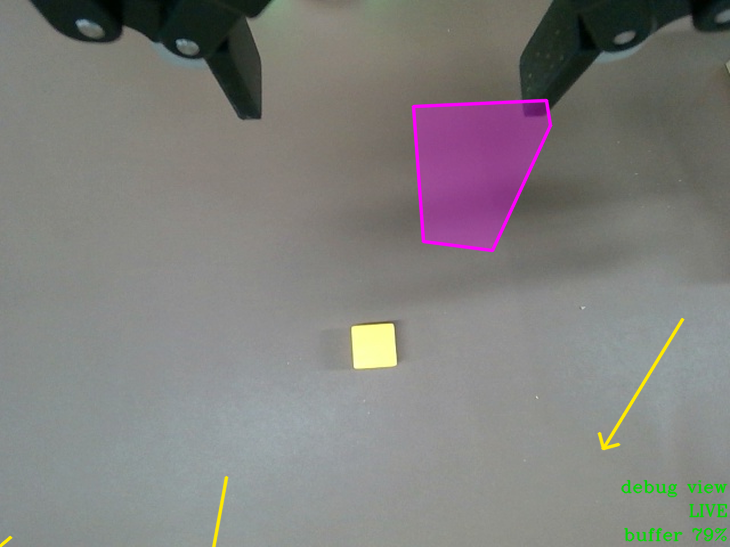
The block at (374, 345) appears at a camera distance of 0.533 m.
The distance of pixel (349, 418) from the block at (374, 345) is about 0.097 m.
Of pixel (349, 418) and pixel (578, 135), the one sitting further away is pixel (578, 135).
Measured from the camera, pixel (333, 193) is 0.605 m away.
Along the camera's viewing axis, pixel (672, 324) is 0.586 m out.
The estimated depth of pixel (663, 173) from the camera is 0.634 m.
